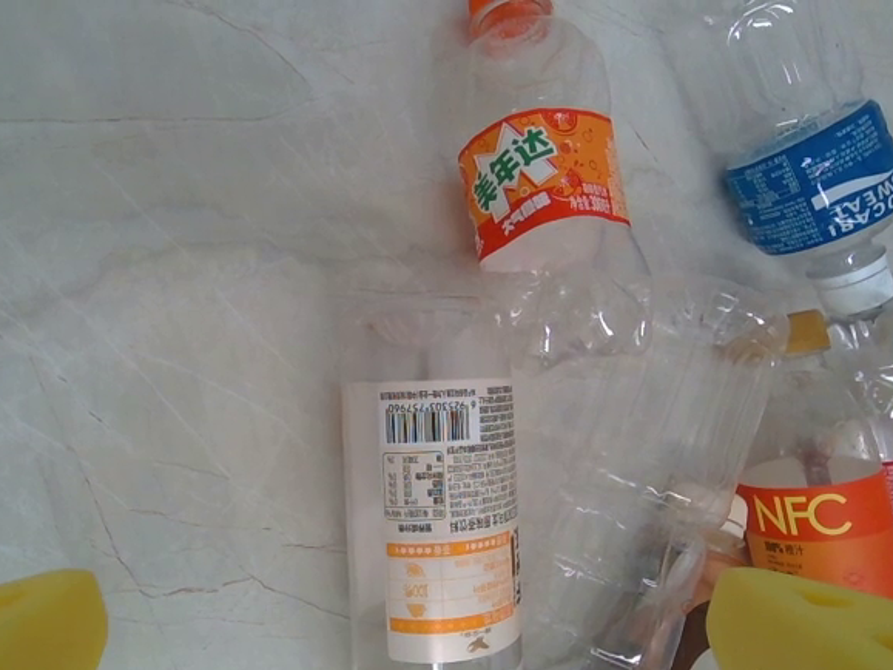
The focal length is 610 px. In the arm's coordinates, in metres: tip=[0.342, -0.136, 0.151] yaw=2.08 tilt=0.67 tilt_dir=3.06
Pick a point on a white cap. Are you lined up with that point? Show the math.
White cap: pixel (858, 292)
Spot straight below the gripper: (253, 502)
Error right in the image ≈ 0.267 m
Error up in the image ≈ 0.087 m
Image right, in the arm's axes = (cos(yaw), sin(yaw)) = (cos(2.08), sin(2.08)) = (-0.487, 0.873)
Image up, in the arm's axes = (-sin(yaw), cos(yaw)) = (-0.873, -0.487)
Move = error right * image right + error up * image up = 0.267 * (-0.487, 0.873) + 0.087 * (-0.873, -0.487) = (-0.206, 0.191) m
New position = tip + move = (0.342, -0.136) + (-0.206, 0.191) = (0.136, 0.055) m
Length of the move = sqrt((-0.206)^2 + 0.191^2) = 0.281 m
Lined up (within 0.02 m)? 0.281 >= 0.02, so no
